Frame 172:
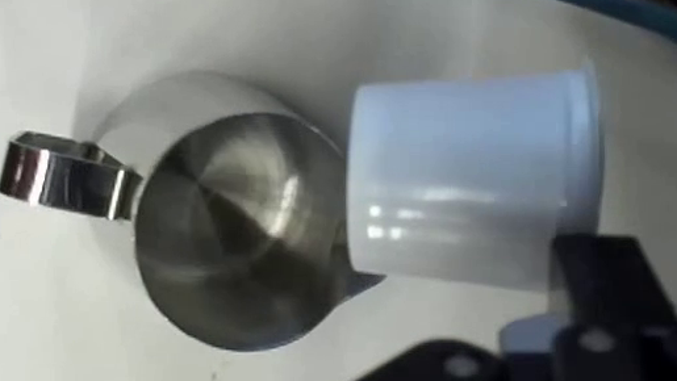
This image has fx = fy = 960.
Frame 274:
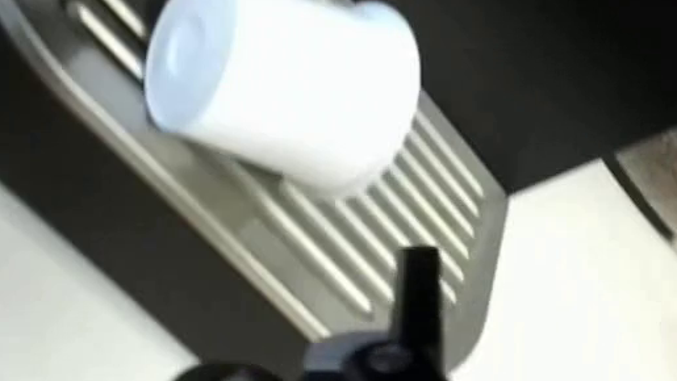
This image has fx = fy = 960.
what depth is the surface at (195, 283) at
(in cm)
Close to 24.0 cm.
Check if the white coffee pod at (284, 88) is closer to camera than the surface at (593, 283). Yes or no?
Yes
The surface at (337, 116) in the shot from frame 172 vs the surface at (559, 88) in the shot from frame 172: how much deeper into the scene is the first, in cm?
The surface at (337, 116) in the shot from frame 172 is 18.3 cm farther back.
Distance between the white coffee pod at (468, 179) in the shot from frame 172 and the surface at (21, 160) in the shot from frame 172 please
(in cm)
Around 12.9 cm.
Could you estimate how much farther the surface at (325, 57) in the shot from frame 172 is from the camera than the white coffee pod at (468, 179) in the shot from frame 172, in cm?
Around 18.0 cm deeper.
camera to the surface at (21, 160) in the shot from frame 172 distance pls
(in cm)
Its depth is about 25.1 cm.
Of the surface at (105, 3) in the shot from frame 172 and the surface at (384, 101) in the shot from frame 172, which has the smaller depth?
The surface at (384, 101) in the shot from frame 172 is nearer.
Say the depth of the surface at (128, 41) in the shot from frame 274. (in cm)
It's 22.4 cm away.
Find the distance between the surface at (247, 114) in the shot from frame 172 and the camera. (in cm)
25.1 cm.
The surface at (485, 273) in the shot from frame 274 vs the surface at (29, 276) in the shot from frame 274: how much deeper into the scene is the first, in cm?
It's 8.2 cm farther away.
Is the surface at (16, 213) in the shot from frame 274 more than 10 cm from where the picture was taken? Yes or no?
Yes
